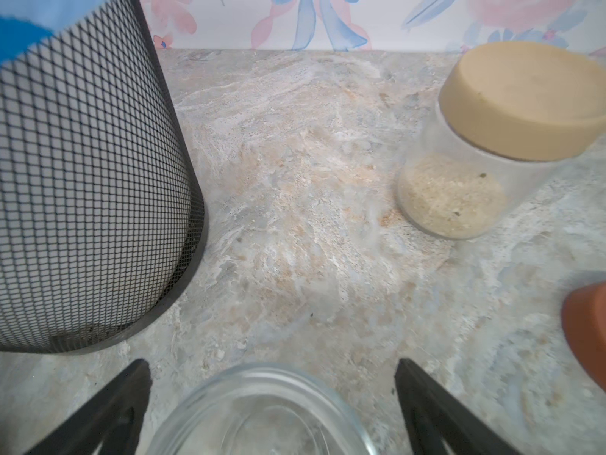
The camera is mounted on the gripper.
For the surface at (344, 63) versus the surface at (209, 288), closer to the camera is the surface at (209, 288).
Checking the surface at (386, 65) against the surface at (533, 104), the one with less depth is the surface at (533, 104).
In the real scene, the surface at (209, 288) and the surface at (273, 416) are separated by 4 in, point to point.
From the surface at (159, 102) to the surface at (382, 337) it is 8 in.
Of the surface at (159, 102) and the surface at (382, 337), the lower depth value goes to the surface at (159, 102).
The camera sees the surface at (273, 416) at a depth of 6 in.
